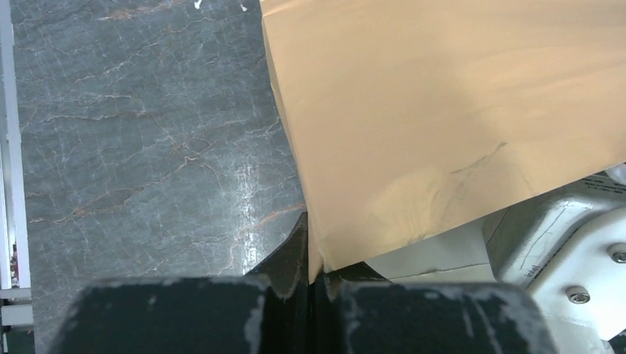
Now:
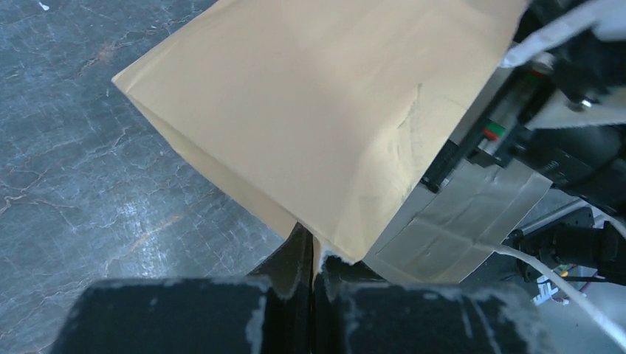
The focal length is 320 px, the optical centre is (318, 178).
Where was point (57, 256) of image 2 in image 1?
[208, 212]
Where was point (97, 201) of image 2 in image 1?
[244, 175]
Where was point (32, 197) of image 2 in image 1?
[202, 161]
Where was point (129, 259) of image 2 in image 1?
[257, 230]
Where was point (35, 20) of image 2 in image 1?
[235, 19]
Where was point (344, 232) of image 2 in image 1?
moved
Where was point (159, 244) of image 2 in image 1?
[283, 224]
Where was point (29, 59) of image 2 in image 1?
[224, 50]
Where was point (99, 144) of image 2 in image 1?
[256, 127]
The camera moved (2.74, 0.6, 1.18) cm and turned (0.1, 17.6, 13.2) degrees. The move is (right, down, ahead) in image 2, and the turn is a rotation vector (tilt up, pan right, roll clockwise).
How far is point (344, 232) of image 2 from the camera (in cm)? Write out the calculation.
In image 1: it moved, so can't triangulate
Depth by eye ≈ 9.3 cm
